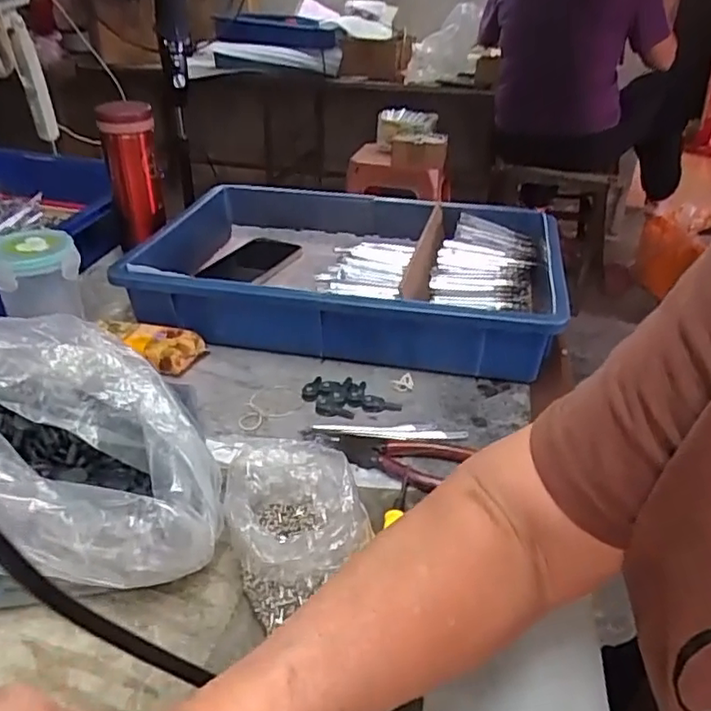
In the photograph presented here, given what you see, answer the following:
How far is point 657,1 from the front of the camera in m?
1.39

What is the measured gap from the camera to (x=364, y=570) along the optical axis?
26.9 cm

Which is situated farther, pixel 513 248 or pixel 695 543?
pixel 513 248

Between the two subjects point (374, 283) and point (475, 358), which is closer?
point (475, 358)

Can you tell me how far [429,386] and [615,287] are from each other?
1496 millimetres

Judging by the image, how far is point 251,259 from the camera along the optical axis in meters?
0.78

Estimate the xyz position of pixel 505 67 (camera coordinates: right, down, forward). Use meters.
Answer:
(0.344, -0.660, 1.433)

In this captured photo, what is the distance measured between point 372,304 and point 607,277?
1.54m

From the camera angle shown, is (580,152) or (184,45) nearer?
(580,152)

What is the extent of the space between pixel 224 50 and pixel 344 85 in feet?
1.18

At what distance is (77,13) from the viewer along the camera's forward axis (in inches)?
69.07

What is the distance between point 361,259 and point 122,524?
0.43 m

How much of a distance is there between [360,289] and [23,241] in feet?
1.07

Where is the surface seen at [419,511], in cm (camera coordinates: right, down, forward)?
(3.1, 7.5, 29.9)

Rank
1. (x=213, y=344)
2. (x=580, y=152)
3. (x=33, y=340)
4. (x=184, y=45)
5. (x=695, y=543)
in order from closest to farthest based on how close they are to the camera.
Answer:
(x=695, y=543)
(x=33, y=340)
(x=213, y=344)
(x=580, y=152)
(x=184, y=45)

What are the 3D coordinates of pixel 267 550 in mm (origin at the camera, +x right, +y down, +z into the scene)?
(-51, 112, 357)

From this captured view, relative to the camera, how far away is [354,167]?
5.283 feet

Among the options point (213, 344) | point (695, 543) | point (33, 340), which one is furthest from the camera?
point (213, 344)

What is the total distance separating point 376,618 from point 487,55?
167.5 cm

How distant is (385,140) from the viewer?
1.62m

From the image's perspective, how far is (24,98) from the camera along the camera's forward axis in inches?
69.11

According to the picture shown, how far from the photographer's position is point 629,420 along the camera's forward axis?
0.817ft

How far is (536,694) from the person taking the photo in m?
0.33
